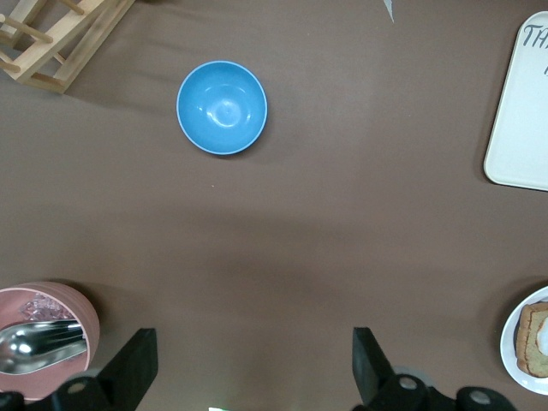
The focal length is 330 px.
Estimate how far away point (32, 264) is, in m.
0.592
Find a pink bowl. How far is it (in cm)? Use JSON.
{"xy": [60, 367], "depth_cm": 57.9}
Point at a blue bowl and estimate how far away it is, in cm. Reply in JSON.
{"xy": [223, 108], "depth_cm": 52.4}
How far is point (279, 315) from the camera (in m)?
0.605
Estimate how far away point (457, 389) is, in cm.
62.8
